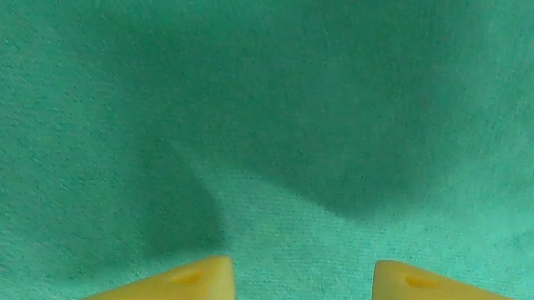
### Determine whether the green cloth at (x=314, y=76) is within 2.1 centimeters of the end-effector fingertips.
no

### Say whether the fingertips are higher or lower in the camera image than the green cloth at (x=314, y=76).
lower

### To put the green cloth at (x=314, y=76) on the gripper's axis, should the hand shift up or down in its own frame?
up

